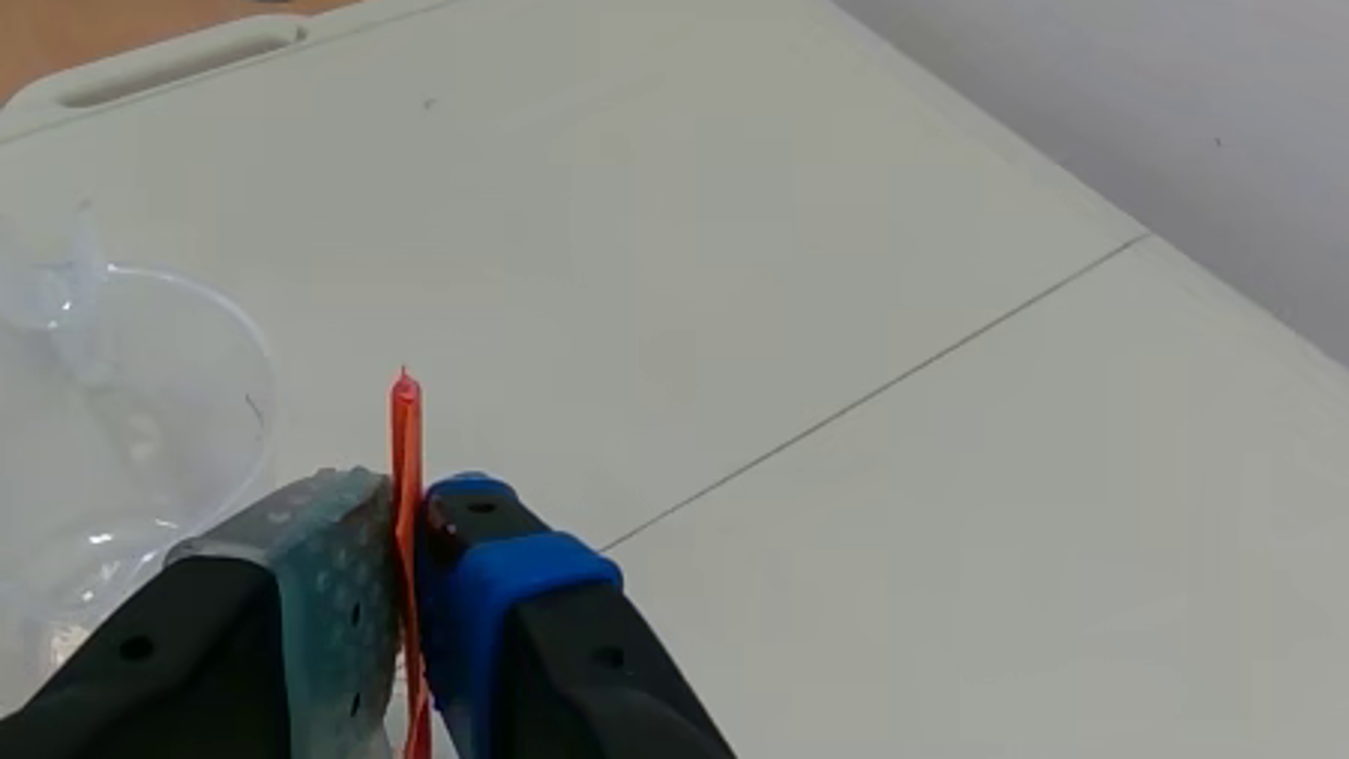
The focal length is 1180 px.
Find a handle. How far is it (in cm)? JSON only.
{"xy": [199, 52], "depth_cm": 48.6}
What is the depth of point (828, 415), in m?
0.403
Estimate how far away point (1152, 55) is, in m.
0.511
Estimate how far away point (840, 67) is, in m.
0.522
